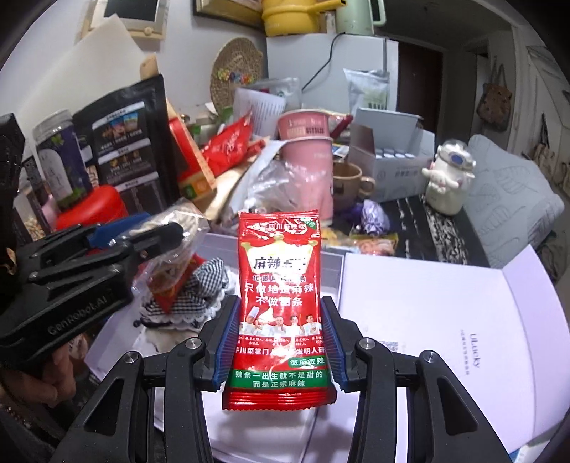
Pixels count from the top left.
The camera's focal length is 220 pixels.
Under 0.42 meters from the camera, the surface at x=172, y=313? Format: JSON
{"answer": true}

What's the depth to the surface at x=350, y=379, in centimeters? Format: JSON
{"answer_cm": 6}

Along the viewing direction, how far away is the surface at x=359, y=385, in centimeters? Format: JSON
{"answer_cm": 6}

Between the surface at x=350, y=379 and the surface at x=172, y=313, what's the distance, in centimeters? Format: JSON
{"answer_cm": 18}

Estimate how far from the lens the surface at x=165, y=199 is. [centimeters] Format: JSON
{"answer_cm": 28}

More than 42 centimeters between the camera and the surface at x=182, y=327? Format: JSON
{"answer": false}

